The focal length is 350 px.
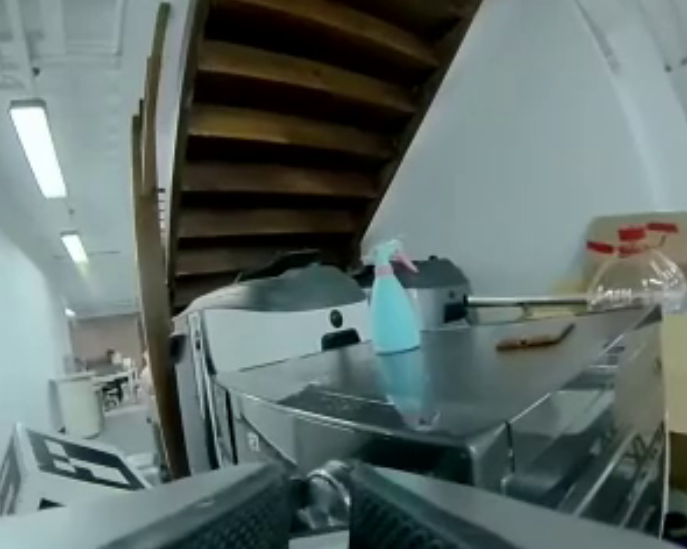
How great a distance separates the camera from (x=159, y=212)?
189.8cm

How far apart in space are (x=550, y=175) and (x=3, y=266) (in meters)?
4.041

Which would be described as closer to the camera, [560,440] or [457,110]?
[560,440]

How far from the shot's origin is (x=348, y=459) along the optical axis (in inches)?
8.95

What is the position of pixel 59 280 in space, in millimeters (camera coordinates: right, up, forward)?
(-3792, -45, 3938)

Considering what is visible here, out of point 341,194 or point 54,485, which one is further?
point 341,194

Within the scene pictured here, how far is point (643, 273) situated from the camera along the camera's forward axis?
68.2 cm

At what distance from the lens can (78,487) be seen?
0.104m

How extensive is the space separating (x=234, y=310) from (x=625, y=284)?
994 millimetres

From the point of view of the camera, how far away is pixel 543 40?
1337 millimetres

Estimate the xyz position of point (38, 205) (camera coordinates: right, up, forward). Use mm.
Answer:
(-3076, 732, 2868)

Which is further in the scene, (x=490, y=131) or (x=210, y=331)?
(x=490, y=131)

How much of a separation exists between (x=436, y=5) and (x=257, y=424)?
1897mm

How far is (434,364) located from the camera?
1.298 ft

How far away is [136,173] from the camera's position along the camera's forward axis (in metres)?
1.846

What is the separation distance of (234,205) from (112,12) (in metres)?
1.243

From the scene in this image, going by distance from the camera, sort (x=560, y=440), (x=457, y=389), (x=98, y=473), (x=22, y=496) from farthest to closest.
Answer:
1. (x=457, y=389)
2. (x=560, y=440)
3. (x=98, y=473)
4. (x=22, y=496)

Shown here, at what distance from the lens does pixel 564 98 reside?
132.6 cm

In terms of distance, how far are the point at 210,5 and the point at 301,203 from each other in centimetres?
123.0

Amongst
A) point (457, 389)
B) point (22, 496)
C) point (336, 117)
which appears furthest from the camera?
point (336, 117)

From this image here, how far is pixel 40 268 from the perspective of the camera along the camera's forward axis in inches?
137.74

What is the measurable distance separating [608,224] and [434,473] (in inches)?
59.33

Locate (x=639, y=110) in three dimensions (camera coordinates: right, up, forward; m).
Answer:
(1.606, 0.901, 1.525)
